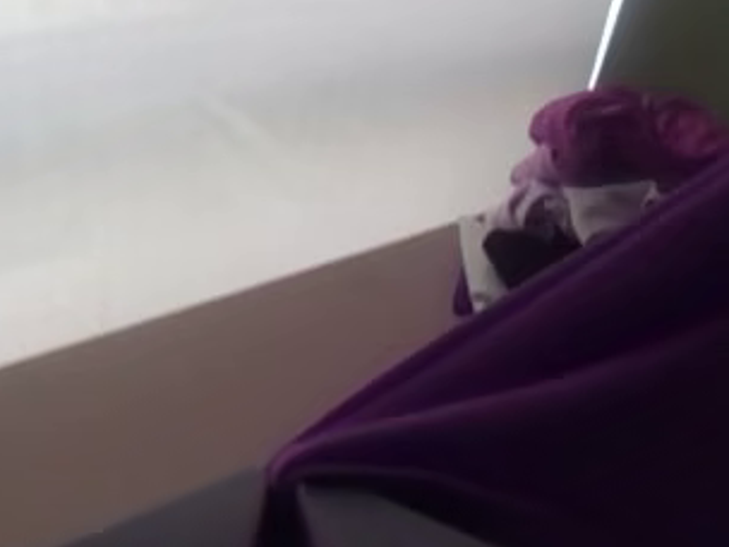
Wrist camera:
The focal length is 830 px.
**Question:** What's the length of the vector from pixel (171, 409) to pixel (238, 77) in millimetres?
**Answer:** About 369mm

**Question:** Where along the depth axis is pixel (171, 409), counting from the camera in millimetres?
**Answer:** About 707mm

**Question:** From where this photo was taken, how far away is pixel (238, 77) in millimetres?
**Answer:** About 867mm

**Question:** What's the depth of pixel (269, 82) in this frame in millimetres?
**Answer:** About 897mm

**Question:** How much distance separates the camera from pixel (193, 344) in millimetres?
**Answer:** About 780mm

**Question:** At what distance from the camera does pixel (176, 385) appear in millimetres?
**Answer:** About 731mm

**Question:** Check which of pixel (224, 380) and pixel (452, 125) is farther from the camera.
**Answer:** Pixel (452, 125)

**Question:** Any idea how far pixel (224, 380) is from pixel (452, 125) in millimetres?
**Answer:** About 531mm

